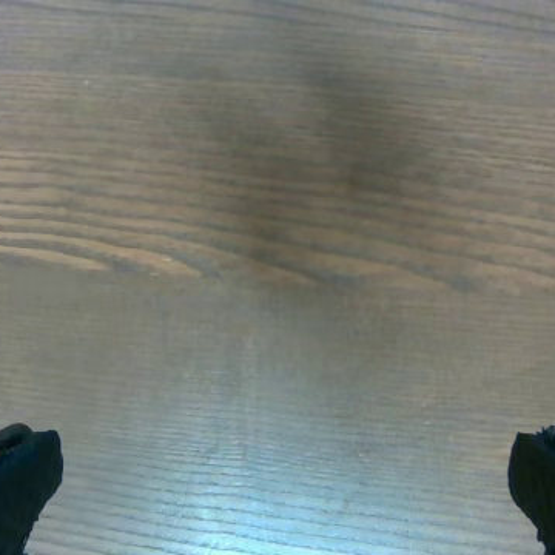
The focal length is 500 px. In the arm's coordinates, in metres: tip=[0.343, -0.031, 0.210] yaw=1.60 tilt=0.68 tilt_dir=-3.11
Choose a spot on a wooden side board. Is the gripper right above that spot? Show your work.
Wooden side board: pixel (287, 418)
Where the gripper would land: (285, 413)
Gap right in the image ≈ 0.002 m
Gap up in the image ≈ -0.003 m
Image right, in the arm's axes = (cos(yaw), sin(yaw)) = (cos(1.60), sin(1.60)) = (-0.029, 1.000)
Image up, in the arm's axes = (-sin(yaw), cos(yaw)) = (-1.000, -0.029)
Move = gap right × image right + gap up × image up = 0.002 × (-0.029, 1.000) + (-0.003) × (-1.000, -0.029) = (0.003, 0.002) m
Target = tip + move = (0.343, -0.031) + (0.003, 0.002) = (0.346, -0.029) m
Distance to move = √(0.003² + 0.002²) = 0.004 m
Lined up (within 0.02 m)? 0.004 < 0.02, so yes
